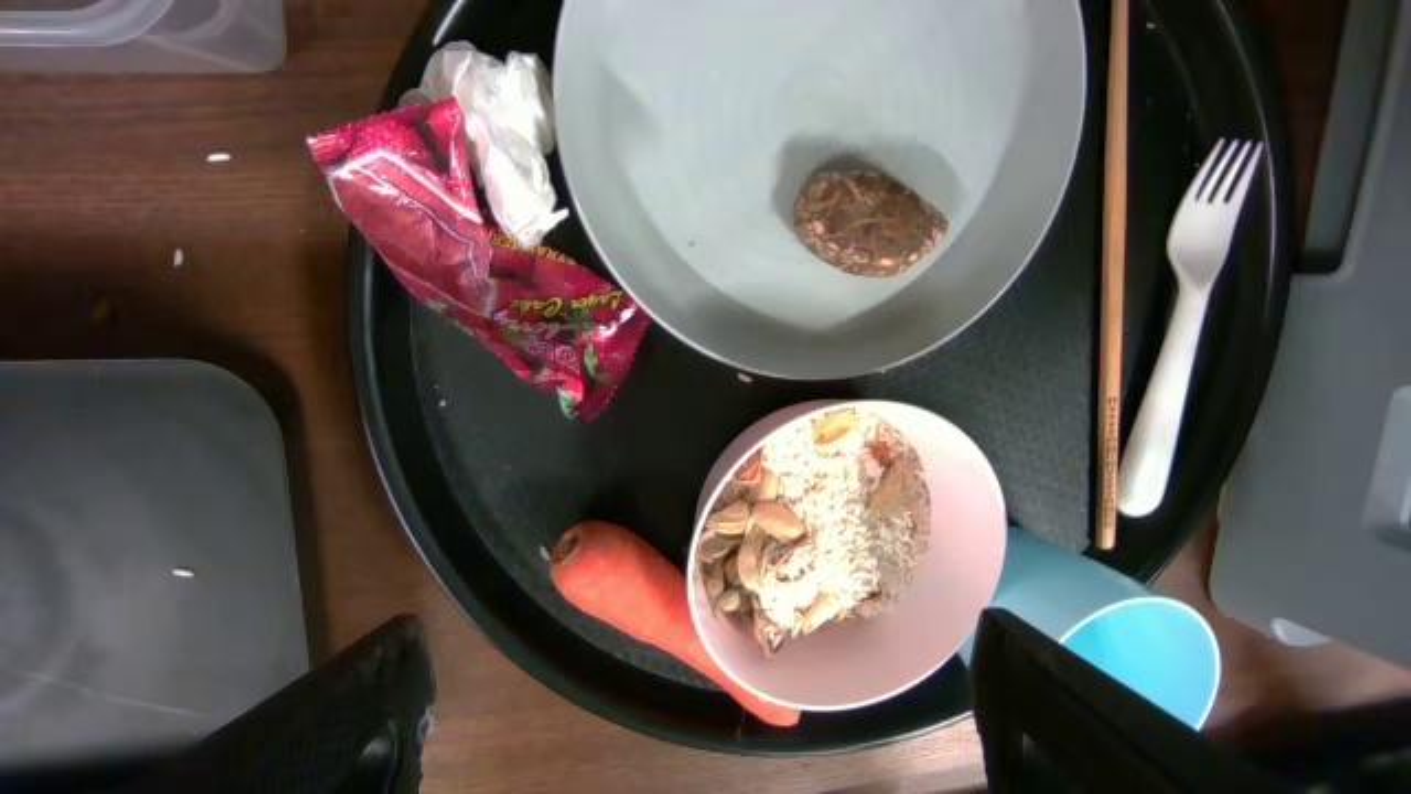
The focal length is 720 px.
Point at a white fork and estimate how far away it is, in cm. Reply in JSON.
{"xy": [1207, 217], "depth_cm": 29.0}
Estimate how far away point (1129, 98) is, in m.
0.279
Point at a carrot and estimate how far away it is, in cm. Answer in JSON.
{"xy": [614, 576], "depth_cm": 25.1}
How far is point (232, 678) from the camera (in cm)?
26.8
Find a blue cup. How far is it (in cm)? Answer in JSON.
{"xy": [1143, 638], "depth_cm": 27.1}
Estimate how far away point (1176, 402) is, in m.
0.308
